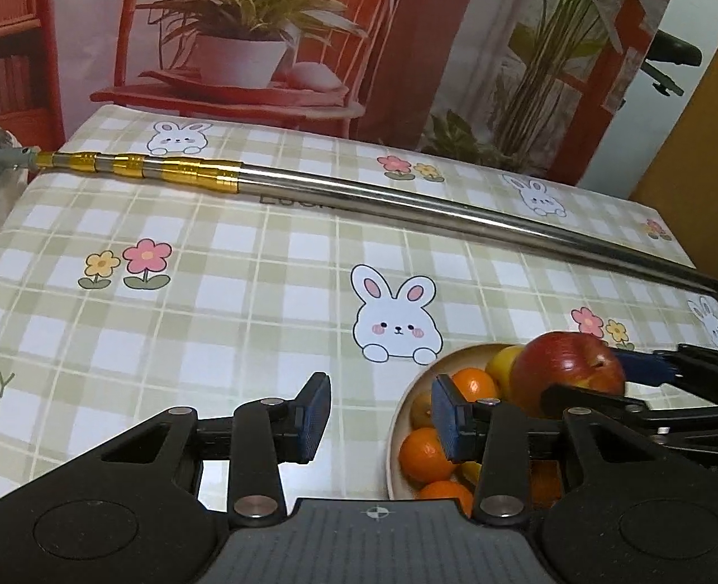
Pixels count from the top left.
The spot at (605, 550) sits 4.4cm from the camera.
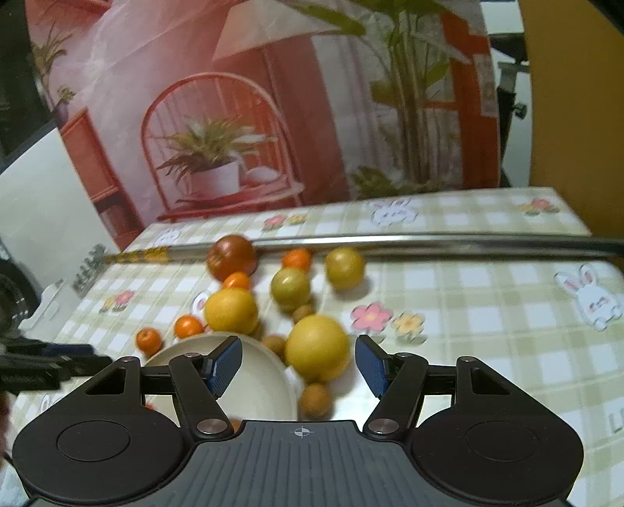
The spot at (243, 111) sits 59.0cm from the camera.
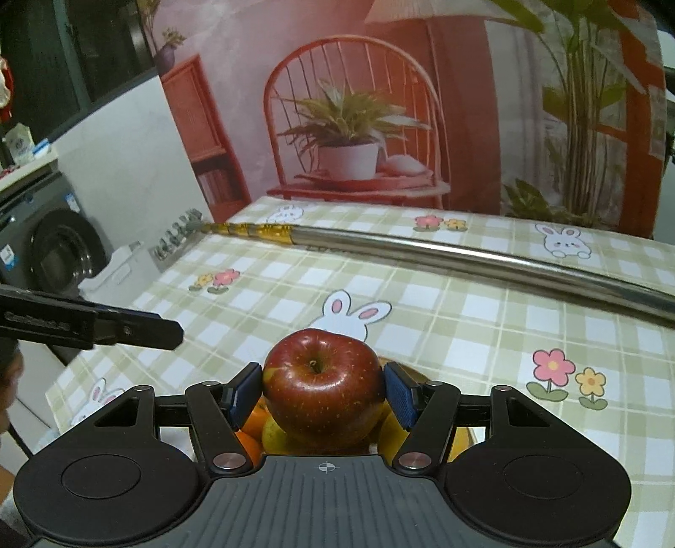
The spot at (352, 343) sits 14.0cm from the camera.
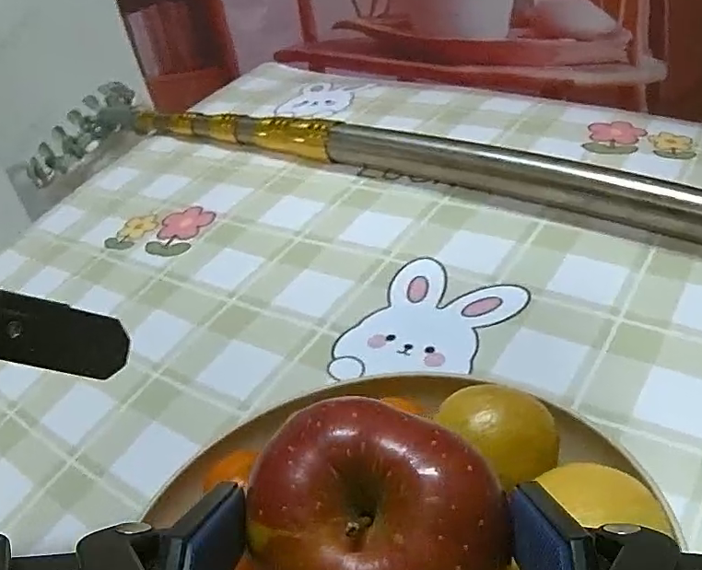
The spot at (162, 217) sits 48.0cm from the camera.
